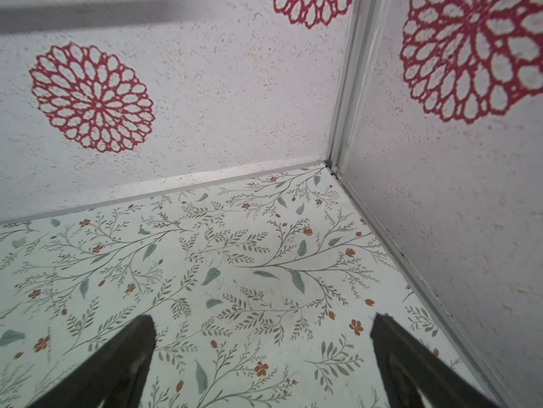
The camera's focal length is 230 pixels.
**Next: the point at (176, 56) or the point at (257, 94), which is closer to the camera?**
The point at (176, 56).

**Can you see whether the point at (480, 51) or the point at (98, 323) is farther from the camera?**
The point at (98, 323).

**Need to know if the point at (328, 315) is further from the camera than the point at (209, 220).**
No.

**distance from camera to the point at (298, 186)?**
47.8 cm.

